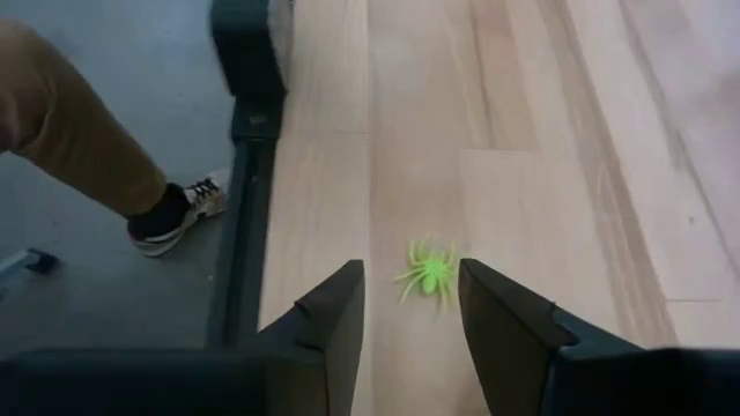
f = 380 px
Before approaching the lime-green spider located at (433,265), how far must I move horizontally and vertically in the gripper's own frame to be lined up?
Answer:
2.0 centimetres right, then 3.5 centimetres down
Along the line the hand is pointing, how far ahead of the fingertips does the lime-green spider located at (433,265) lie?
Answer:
6.9 centimetres
